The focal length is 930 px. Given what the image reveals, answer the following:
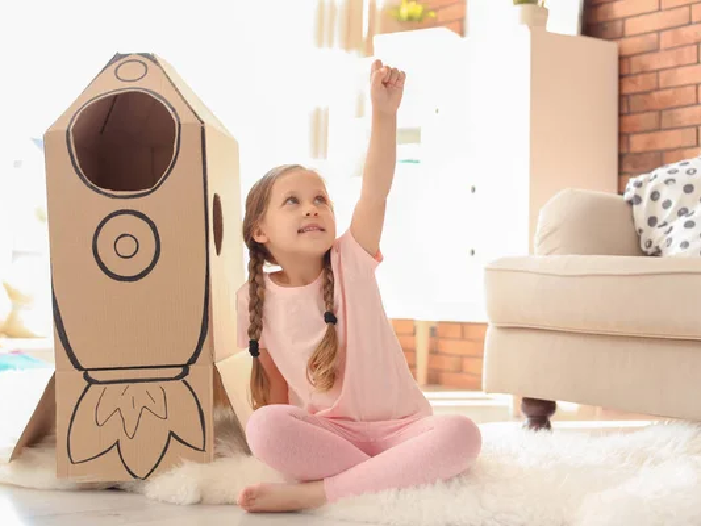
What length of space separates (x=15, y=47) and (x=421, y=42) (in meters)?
1.47

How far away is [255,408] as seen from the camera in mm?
1680

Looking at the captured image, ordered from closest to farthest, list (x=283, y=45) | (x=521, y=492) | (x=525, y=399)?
(x=521, y=492) < (x=525, y=399) < (x=283, y=45)

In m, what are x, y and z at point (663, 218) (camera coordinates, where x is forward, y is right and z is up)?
(2.28, 0.76, 0.11)

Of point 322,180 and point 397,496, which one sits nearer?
point 397,496

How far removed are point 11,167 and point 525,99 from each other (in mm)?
1816

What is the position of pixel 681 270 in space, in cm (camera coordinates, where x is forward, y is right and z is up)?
(182, 65, -1)

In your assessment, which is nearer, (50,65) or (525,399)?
(525,399)

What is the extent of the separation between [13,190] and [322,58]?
4.48 feet

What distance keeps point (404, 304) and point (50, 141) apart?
205 cm

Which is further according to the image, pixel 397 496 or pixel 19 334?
pixel 19 334

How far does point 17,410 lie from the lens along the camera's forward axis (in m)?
1.95

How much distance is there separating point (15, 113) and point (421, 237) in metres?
1.52

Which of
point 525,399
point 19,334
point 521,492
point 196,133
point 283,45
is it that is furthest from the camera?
point 283,45

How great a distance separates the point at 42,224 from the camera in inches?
128

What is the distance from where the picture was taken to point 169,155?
2104 millimetres

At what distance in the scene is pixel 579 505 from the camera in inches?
51.8

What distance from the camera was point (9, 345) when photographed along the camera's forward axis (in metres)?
2.89

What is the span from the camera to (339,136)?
12.2ft

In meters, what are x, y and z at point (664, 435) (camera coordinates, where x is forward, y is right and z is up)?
(1.85, 0.62, -0.34)

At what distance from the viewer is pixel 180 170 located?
1.59m

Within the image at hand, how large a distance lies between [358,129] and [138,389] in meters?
2.25

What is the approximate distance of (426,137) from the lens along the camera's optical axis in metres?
3.41
